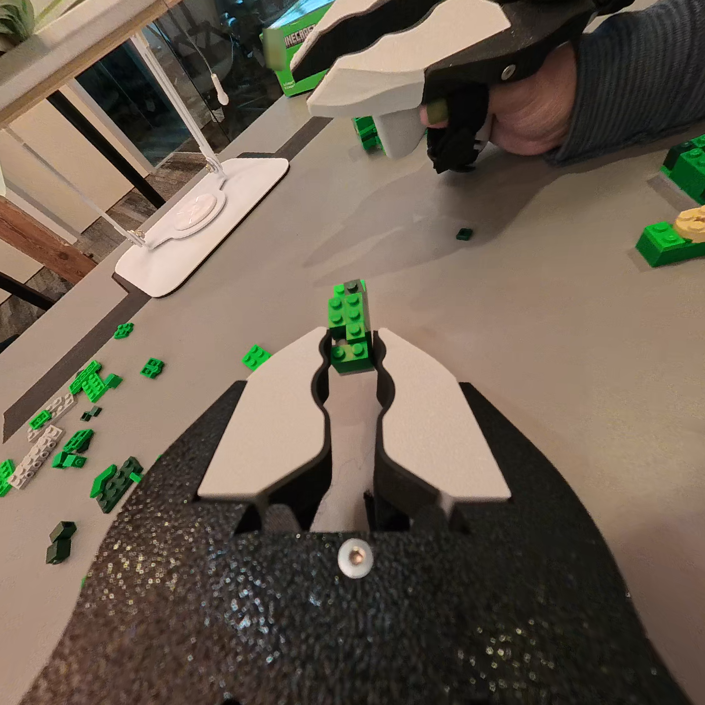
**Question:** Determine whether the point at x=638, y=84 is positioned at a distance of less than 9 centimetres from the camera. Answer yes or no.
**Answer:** no

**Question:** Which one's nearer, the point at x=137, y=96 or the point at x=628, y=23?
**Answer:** the point at x=628, y=23

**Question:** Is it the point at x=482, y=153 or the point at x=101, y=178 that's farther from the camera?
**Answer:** the point at x=101, y=178

